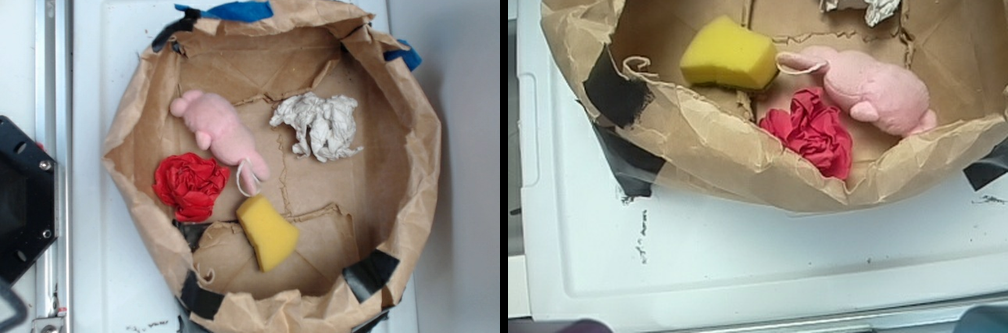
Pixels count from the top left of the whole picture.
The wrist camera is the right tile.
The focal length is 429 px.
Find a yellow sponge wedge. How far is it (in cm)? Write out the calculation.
Pixel: (727, 54)
Opposite edges: (727, 86), (733, 21)
Apparent size = √((733 - 727)² + (86 - 21)²) = 65 px
Physical size ≈ 4.1 cm
Depth = focal length × physical size / apparent size = 429 × 4.1 / 65 = 27.1 cm
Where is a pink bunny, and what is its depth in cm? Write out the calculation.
Pixel: (871, 90)
Opposite edges: (779, 53), (936, 117)
Apparent size = √((936 - 779)² + (117 - 53)²) = 170 px
Physical size ≈ 10.3 cm
Depth = focal length × physical size / apparent size = 429 × 10.3 / 170 = 26.0 cm
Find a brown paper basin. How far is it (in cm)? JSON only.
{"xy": [719, 166], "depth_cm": 17.7}
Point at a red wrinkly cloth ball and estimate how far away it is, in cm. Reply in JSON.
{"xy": [811, 131], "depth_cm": 26.1}
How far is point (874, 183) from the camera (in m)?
0.164
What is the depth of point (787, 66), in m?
0.258
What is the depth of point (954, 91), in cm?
28.9
